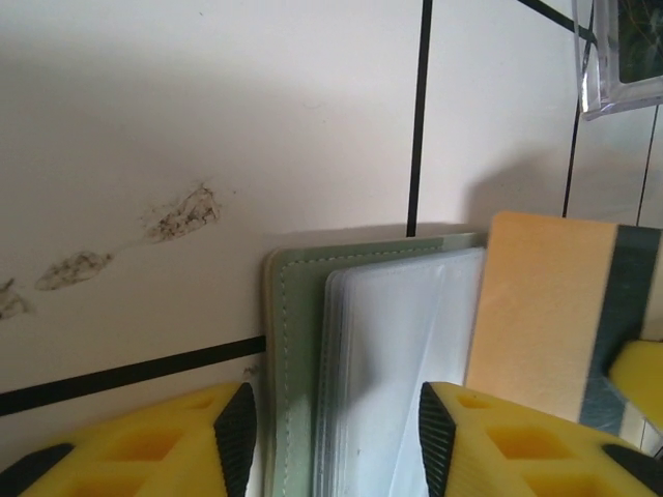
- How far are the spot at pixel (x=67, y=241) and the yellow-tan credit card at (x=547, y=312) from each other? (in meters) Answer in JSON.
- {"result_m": 0.125}
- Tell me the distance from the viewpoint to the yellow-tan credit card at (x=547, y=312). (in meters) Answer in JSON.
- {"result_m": 0.124}
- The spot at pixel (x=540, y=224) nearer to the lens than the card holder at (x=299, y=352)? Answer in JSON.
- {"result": false}
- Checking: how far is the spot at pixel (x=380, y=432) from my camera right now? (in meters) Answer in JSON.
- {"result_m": 0.115}
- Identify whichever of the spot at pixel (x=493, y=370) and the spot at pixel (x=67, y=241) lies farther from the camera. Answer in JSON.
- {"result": "spot at pixel (x=493, y=370)"}
